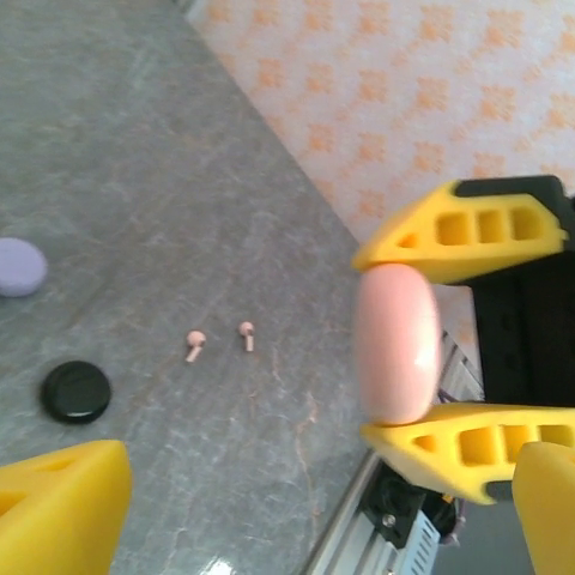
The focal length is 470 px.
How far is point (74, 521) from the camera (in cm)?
7.4
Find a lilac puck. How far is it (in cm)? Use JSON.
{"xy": [8, 267], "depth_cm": 35.7}
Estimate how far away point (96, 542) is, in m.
0.082
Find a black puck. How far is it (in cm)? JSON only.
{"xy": [76, 391], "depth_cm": 34.7}
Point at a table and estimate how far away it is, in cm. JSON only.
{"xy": [119, 144], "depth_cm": 52.6}
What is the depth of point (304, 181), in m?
0.765
